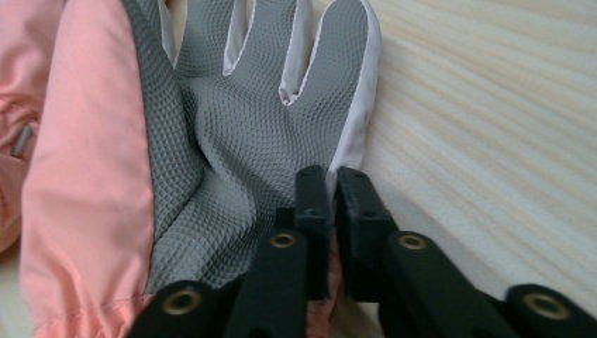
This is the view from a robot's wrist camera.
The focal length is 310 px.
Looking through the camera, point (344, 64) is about 116mm away.
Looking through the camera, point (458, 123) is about 125mm away.
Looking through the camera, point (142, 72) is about 91mm away.
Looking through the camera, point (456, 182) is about 117mm away.
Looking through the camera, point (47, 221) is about 83mm away.
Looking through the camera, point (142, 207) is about 88mm away.
